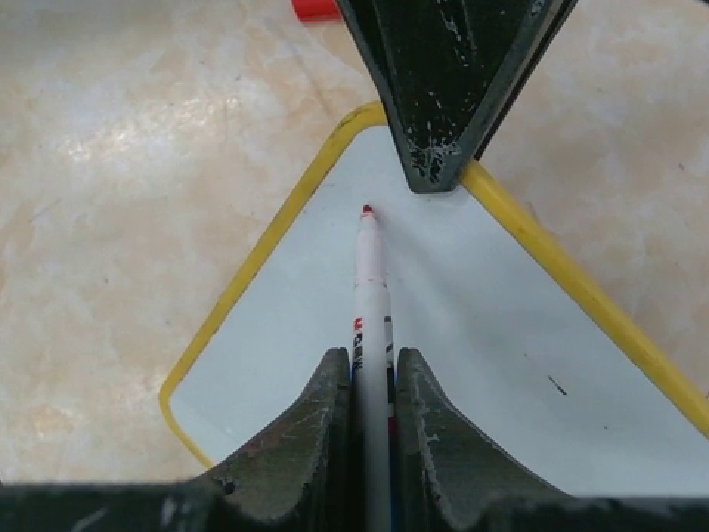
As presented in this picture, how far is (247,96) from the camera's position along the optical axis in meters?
0.352

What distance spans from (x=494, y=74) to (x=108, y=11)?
292 mm

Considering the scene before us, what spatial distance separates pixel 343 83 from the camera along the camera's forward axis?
355mm

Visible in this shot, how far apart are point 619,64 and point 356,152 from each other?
0.248 meters

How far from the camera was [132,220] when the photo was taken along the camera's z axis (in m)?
0.342

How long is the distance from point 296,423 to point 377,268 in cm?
7.3

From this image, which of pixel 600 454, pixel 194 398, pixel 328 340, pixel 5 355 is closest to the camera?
pixel 600 454

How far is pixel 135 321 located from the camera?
336 millimetres

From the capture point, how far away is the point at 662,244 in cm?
34.6

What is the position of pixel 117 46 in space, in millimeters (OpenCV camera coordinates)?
(-128, -119, 354)

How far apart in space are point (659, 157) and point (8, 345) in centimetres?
36.4

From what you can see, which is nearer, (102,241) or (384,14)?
(384,14)

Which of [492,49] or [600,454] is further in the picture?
[600,454]

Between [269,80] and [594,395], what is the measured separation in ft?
0.835

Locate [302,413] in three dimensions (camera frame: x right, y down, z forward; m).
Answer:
(-0.008, 0.023, 0.100)

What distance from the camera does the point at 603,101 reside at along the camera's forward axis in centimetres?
35.6

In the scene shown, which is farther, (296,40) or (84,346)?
(296,40)

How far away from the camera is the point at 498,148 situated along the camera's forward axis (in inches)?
13.85

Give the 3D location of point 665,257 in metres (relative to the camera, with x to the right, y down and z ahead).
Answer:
(0.174, -0.005, 0.346)

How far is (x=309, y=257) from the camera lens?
21.2cm

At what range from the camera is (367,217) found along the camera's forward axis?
18.1 centimetres

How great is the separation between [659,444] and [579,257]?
0.625ft

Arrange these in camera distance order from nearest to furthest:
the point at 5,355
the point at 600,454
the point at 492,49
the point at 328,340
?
the point at 492,49 < the point at 600,454 < the point at 328,340 < the point at 5,355
